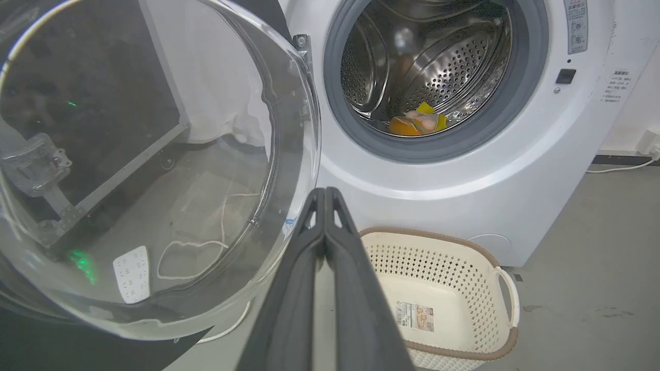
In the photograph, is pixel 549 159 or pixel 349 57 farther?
pixel 349 57

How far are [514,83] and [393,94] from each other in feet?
1.406

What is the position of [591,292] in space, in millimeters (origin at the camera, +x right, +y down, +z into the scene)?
(627, 272, 564)

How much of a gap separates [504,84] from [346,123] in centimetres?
27.1

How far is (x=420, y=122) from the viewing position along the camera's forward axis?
0.661 meters

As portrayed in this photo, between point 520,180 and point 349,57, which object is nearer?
point 520,180

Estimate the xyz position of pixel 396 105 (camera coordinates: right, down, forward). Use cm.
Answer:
(21.6, -23.9, 81.2)

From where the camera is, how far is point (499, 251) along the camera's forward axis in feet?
1.895

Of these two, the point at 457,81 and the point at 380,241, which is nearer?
the point at 380,241

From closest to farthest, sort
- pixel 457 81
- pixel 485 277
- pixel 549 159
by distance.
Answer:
pixel 549 159 → pixel 485 277 → pixel 457 81

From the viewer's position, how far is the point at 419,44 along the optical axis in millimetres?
698

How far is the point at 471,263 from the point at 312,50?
1.735ft

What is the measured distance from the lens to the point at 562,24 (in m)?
0.329

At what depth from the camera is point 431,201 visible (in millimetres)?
524

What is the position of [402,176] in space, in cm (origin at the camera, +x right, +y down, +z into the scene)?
(15.1, -0.5, 51.8)

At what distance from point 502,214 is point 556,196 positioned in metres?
0.098

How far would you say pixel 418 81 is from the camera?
754 mm

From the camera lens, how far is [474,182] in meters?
0.493

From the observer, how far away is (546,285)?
59.2 cm

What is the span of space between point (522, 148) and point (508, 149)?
2.4 cm

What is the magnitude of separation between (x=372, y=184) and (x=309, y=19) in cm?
32.5

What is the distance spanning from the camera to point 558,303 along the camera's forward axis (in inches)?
21.88

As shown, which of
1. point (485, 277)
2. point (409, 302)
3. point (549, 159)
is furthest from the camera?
point (409, 302)
